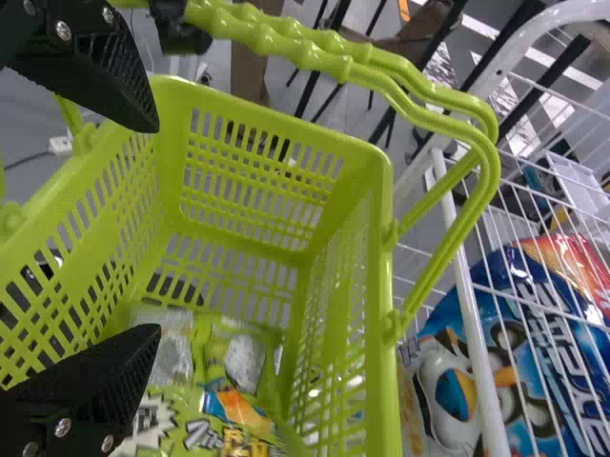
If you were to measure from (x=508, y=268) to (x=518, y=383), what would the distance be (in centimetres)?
11.9

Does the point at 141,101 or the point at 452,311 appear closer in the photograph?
the point at 141,101

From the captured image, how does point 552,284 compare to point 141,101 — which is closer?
point 141,101

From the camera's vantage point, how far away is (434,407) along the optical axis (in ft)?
1.38

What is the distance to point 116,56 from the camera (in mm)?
117

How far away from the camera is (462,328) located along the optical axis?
0.44 m

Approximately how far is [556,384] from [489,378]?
6.28 inches

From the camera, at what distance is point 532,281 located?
0.40 meters

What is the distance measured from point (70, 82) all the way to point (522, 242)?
453 mm

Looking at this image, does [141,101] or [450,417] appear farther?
[450,417]

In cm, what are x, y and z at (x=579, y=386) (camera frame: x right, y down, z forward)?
(24.4, 14.5, 33.5)

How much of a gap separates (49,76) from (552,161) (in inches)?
79.40

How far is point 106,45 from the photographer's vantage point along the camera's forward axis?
11.1 cm

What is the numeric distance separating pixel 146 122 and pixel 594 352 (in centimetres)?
41.4

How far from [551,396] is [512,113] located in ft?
5.96

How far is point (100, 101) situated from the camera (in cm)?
13.0

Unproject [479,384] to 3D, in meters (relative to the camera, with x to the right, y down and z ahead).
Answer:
(0.110, 0.102, 0.240)

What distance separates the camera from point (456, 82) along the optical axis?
10.639 ft

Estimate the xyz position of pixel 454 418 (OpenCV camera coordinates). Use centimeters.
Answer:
(15.5, 20.6, 39.8)

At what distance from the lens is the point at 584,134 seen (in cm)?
204.2

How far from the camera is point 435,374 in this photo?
0.43 m
